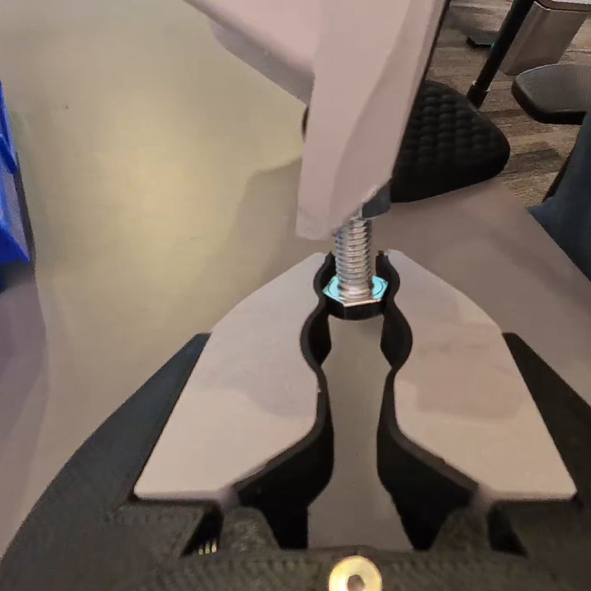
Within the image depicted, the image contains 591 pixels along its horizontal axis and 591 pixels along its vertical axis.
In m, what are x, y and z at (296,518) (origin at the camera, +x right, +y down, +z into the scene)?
(0.002, 0.098, 0.188)

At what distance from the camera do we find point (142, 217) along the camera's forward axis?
271 millimetres

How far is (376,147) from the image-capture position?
0.251ft

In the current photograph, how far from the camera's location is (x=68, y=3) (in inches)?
15.33

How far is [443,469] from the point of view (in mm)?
63

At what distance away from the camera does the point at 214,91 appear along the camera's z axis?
0.36 meters

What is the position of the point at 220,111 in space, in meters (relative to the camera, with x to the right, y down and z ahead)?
(-0.055, -0.145, 0.342)

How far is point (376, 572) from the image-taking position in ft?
0.16

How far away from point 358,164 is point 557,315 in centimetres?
26.6

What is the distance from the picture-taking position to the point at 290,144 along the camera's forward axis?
0.33 metres

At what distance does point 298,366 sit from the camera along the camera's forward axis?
8.5 cm

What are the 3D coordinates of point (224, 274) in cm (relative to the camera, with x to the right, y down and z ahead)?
(-3.9, -1.3, 25.6)

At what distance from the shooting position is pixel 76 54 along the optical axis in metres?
0.35
